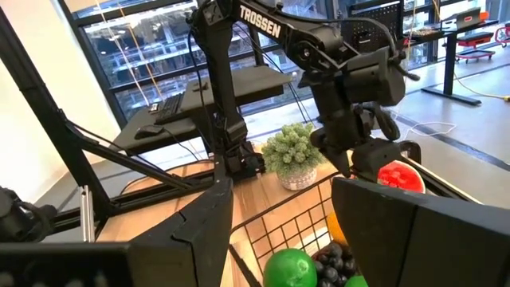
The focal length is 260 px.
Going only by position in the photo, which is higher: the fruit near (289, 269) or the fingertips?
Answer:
the fingertips
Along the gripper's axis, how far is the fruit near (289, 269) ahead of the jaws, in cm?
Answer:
approx. 14.3 cm
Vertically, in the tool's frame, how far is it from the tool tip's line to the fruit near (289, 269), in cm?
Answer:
19.8 cm down
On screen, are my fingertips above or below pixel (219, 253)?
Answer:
above
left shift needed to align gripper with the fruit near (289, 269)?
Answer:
no
